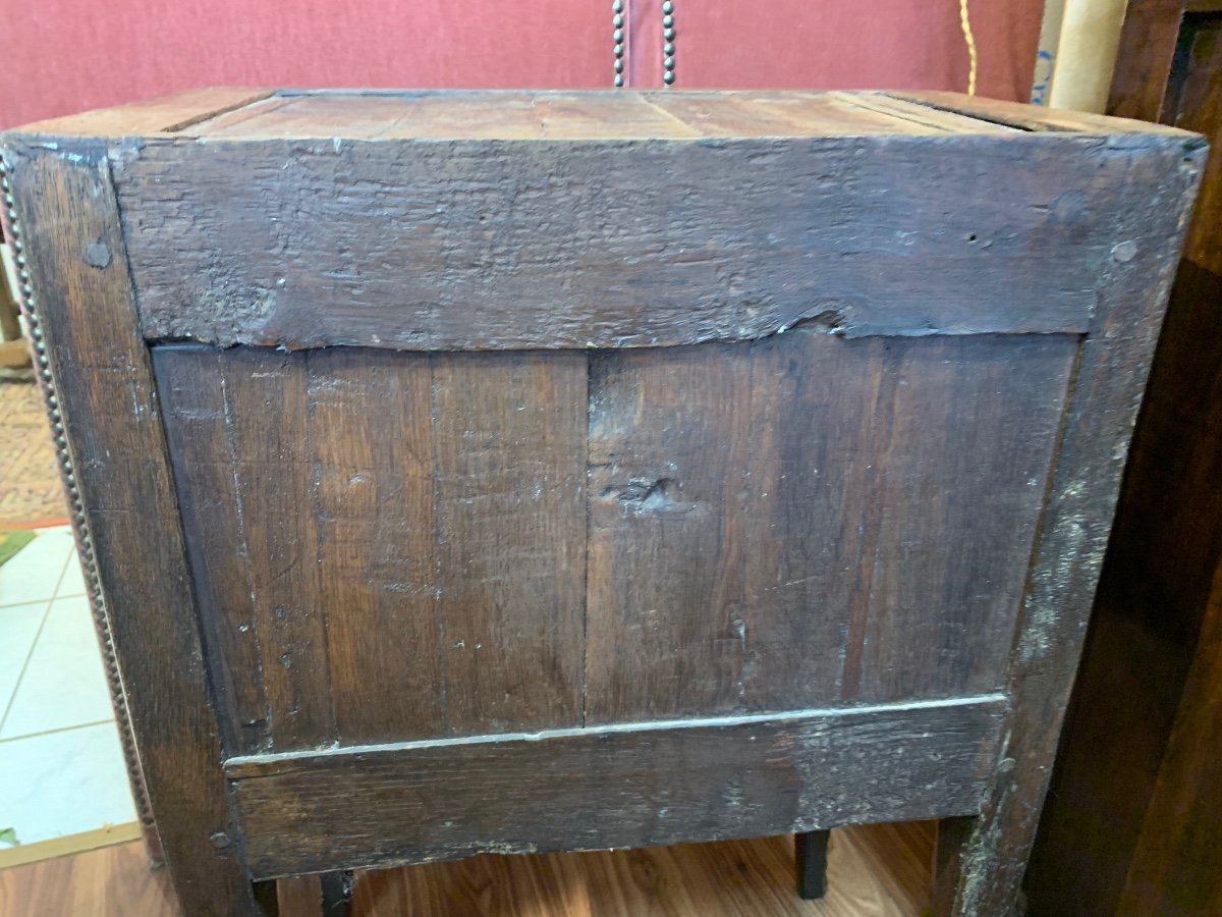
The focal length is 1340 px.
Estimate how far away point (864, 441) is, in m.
0.73
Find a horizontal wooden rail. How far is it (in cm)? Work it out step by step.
Pixel: (612, 234)
Endpoints: (128, 243), (1132, 243)
Apparent size = 1132 - 128 = 1004 px
Actual size ≈ 50.2 cm
Depth = focal length · actual size / apparent size = 1340 · 50.2 / 1004 = 67.0 cm
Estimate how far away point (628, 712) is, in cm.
78.5
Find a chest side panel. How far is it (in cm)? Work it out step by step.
Pixel: (609, 528)
Endpoints: (190, 550), (1041, 499)
Apparent size = √((1041 - 190)² + (550 - 499)²) = 853 px
Actual size ≈ 46.8 cm
Depth = focal length · actual size / apparent size = 1340 · 46.8 / 853 = 73.5 cm
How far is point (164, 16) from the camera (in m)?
0.97
